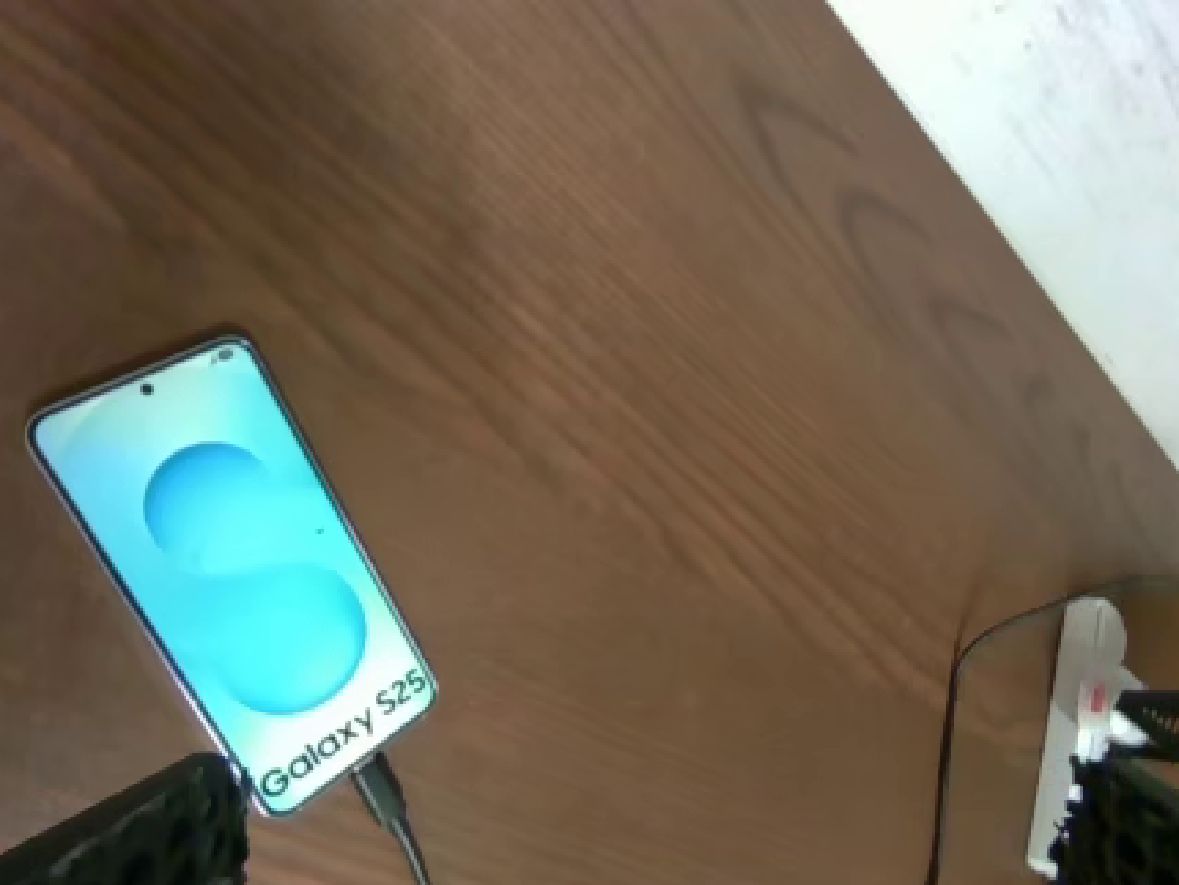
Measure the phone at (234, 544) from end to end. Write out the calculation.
Real span ≈ 14.2 cm
Endpoints: (128, 376), (368, 755)
Apparent span = sqrt((368 - 128)^2 + (755 - 376)^2) = 449 px
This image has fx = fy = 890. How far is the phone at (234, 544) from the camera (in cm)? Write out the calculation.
Distance = focal length * real span / apparent span = 890 * 14.2 / 449 = 28.1 cm
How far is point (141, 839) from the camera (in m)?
0.081
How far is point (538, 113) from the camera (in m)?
0.377
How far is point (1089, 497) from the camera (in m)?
0.736
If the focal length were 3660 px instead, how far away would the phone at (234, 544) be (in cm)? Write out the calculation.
Distance = focal length * real span / apparent span = 3660 * 14.2 / 449 = 115.8 cm
